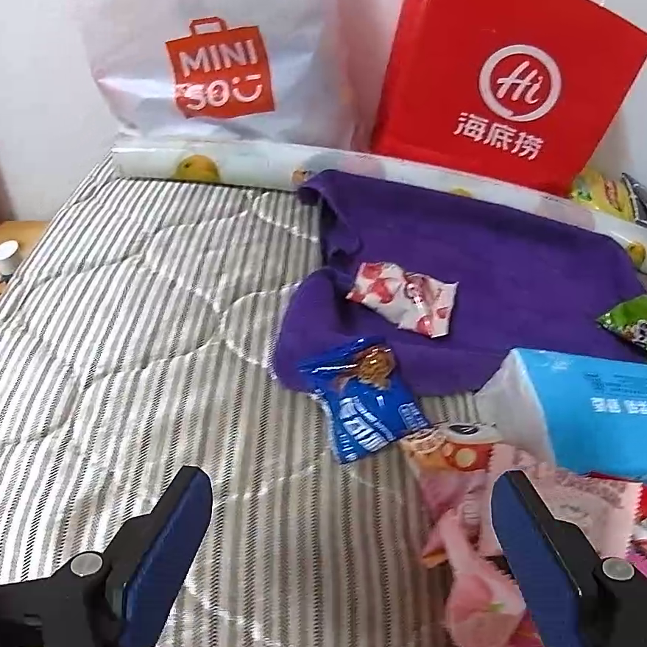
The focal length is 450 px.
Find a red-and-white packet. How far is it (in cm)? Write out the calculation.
Location: (417, 302)
Edges: (354, 282), (451, 313)
Size in pixels = sqrt((451 - 354)**2 + (313 - 282)**2) = 102 px
Actual size ~ 7.1 cm
Distance = focal length * actual size / size in pixels = 450 * 7.1 / 102 = 31.3 cm
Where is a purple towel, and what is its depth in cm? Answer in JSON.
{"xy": [536, 283], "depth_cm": 39.6}
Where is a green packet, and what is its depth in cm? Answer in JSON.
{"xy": [642, 322], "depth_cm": 32.9}
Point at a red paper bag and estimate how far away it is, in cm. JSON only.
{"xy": [508, 79], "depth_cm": 36.4}
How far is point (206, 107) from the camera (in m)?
0.349
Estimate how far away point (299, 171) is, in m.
0.380
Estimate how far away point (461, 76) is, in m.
0.368
